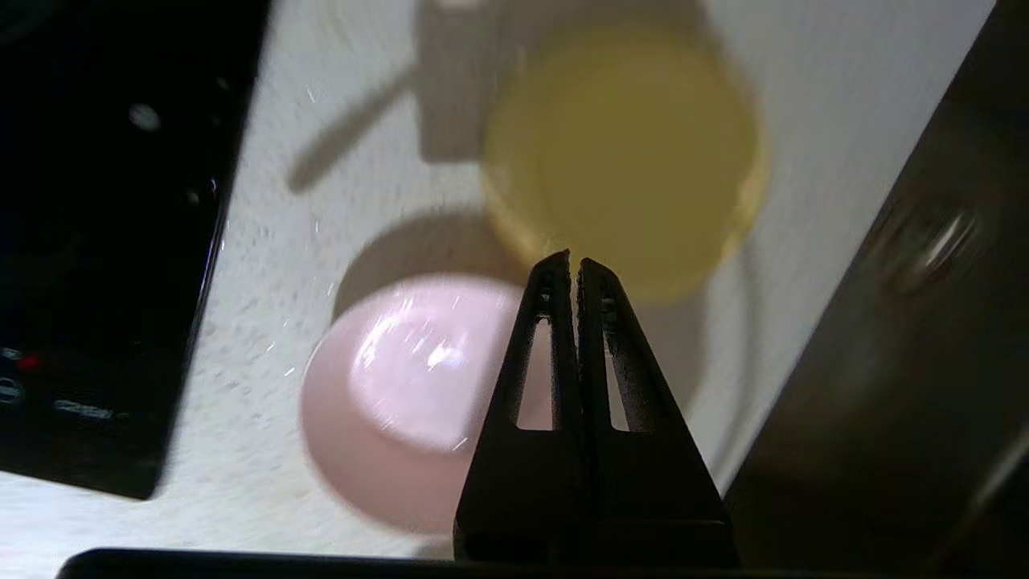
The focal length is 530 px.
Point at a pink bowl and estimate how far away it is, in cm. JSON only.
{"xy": [408, 355], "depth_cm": 24.9}
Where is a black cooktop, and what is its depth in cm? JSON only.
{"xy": [126, 71], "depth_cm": 20.0}
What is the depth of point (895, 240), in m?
0.511
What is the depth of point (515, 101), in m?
0.222
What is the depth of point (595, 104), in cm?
22.4
